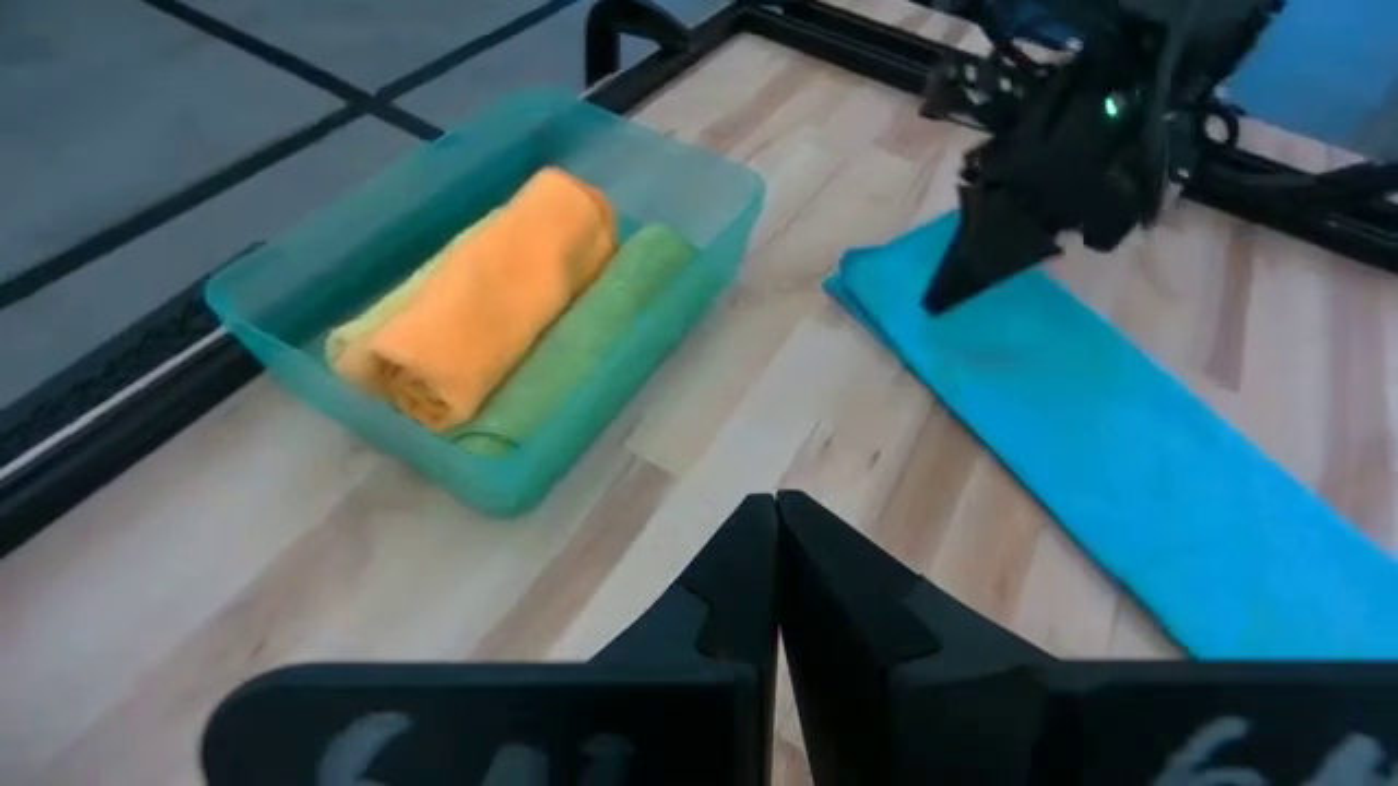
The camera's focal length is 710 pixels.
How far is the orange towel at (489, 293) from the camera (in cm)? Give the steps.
True span ≈ 6.3 cm
Edge pixels: (442, 251), (537, 336)
Span in the image = √((537 - 442)² + (336 - 251)²) = 127 px
Depth = focal length · true span / span in the image = 710 · 6.3 / 127 = 35.2 cm
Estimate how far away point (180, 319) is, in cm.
76.2
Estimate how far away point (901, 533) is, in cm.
36.7
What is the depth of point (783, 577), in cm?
8.6
